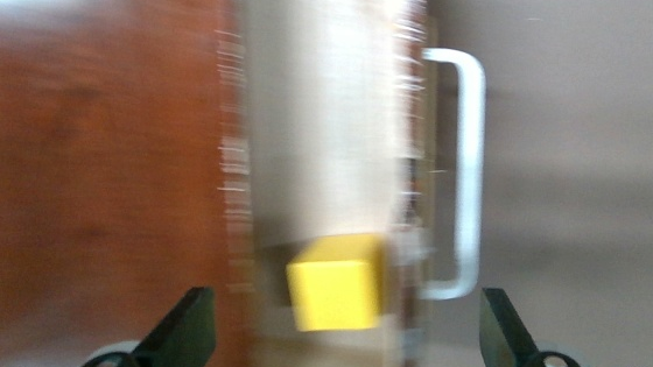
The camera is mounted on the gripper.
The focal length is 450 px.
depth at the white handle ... 42.8 centimeters
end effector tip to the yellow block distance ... 13.9 centimeters
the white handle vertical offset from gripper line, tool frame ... 3.3 centimeters up
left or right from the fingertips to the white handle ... right
